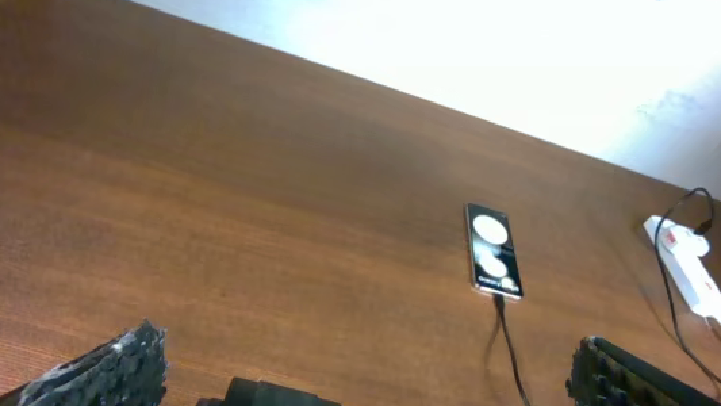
i need the depth for the surface at x=706, y=194
Round it. Tell me briefly. -> Estimated at 100 centimetres.
The surface at x=641, y=2 is less than 60 centimetres from camera, true? (Y/N) -> N
What is the distance between the camera and the surface at x=314, y=274? Round it. Tell me briefly. -> 51 centimetres.
From where this photo was taken, how far away is the surface at x=307, y=182? Round it. Tell me briefly. -> 62 centimetres from the camera.
Estimate the distance between the camera and the surface at x=471, y=73. Round it. Tell me briefly. -> Maybe 87 centimetres.
What's the distance from my viewpoint to the surface at x=167, y=16? Round it. Tell me briefly. -> I'd say 84 centimetres.
